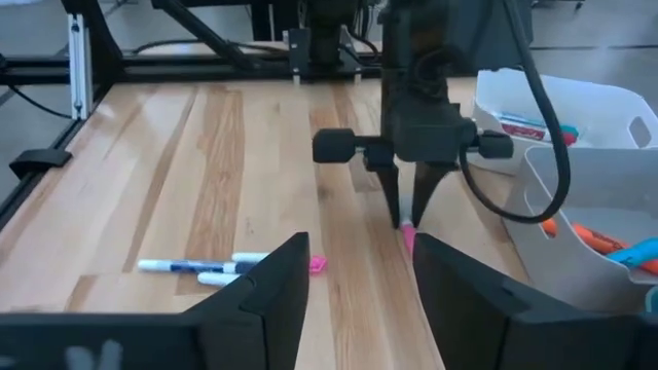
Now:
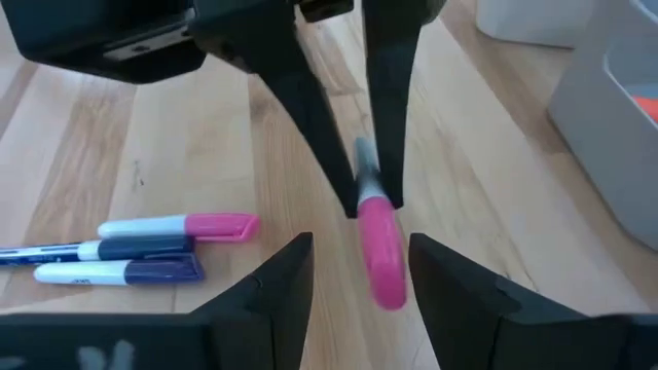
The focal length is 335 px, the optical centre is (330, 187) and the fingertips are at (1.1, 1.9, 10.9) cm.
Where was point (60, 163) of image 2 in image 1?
[200, 212]
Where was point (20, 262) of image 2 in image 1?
[188, 269]
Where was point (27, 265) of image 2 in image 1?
[191, 271]
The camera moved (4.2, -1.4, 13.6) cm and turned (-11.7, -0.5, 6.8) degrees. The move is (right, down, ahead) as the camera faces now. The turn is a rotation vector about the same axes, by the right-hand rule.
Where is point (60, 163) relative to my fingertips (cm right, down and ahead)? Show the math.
In image 1: (200, 212)
Lens distortion: small
Corrected for the turn = (200, 212) rotated by (11.7, 0.5, -6.8) degrees = (203, 159)
Shift in x = 203 − 60 = 143 px
Pixels from centre = 203 − 330 = -127 px
Depth = (focal length × move right − pixels from centre × move ahead) ÷ shift = (335 × 4.2 − (-127) × 13.6) ÷ 143 = (1407 − (-1727.2)) ÷ 143 = 3134.2 ÷ 143 = 21.9 cm
Right of the camera ≈ -17.9 cm
Down from the camera ≈ -1.6 cm
Offset = (right, down, depth) − fingertips = (-17.9, -1.6, 21.9) − (1.1, 1.9, 10.9) = (-19.0, -3.5, 11.0) cm
Between the fingers? no
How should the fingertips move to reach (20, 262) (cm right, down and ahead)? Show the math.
In image 1: (188, 269)
Lens distortion: small
Corrected for the turn = (188, 269) rotated by (11.7, 0.5, -6.8) degrees = (202, 214)
Shift in x = 202 − 20 = 182 px
Pixels from centre = 202 − 330 = -128 px
Depth = (focal length × move right − pixels from centre × move ahead) ÷ shift = (335 × 4.2 − (-128) × 13.6) ÷ 182 = (1407 − (-1740.8)) ÷ 182 = 3147.8 ÷ 182 = 17.3 cm
Right of the camera ≈ -16.3 cm
Down from the camera ≈ 3.9 cm
Offset = (right, down, depth) − fingertips = (-16.3, 3.9, 17.3) − (1.1, 1.9, 10.9) = (-17.4, 2.0, 6.4) cm
Between the fingers? no
